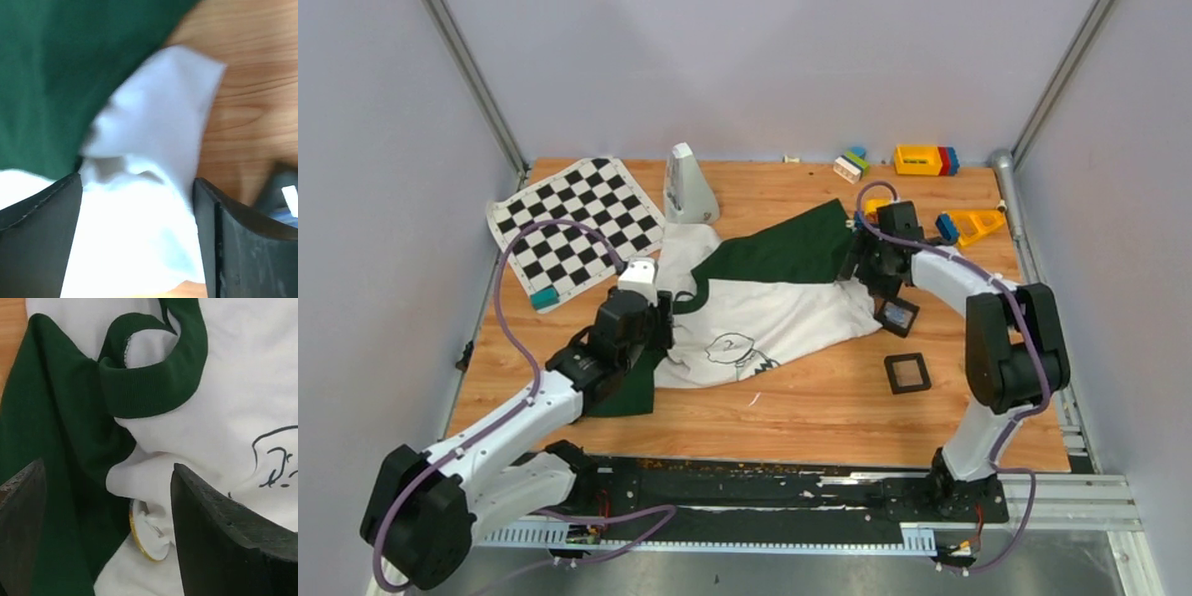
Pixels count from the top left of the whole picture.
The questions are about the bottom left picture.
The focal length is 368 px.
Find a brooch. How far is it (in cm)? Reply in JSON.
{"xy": [144, 533], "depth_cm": 22.0}
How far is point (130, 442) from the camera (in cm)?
23.4
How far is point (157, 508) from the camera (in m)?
0.216
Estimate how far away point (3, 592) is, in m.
0.089
